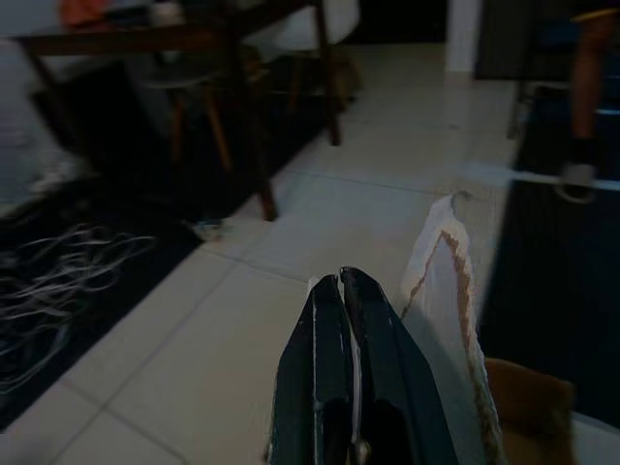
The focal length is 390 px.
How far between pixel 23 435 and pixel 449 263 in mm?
1164

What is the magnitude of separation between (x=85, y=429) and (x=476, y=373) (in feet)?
3.519

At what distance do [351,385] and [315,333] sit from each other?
1.2 centimetres

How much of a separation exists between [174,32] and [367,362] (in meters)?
1.239

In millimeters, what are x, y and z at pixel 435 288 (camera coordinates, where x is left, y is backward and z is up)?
(-34, -108, -16)

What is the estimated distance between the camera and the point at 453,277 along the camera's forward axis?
0.110 meters

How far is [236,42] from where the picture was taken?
1.059m

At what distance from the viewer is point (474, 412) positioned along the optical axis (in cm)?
8.3

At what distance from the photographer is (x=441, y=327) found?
0.322 ft

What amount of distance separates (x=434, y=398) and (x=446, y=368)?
0.076 ft

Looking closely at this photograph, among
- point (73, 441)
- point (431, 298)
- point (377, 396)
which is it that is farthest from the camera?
point (73, 441)

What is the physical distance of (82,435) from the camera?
0.897 m

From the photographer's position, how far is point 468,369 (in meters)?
0.089

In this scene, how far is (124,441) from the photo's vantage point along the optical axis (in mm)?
873

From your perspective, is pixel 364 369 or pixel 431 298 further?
pixel 431 298

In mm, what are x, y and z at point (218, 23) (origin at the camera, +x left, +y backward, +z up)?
(235, -1015, 534)

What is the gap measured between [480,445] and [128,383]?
1.071 metres

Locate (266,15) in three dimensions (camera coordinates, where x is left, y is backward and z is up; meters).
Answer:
(0.125, -1.156, 0.633)

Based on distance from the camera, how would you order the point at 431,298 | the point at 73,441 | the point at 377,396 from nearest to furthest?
1. the point at 377,396
2. the point at 431,298
3. the point at 73,441

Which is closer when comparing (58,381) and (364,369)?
(364,369)

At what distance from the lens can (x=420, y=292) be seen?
0.108 metres

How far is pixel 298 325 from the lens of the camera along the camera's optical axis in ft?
0.277
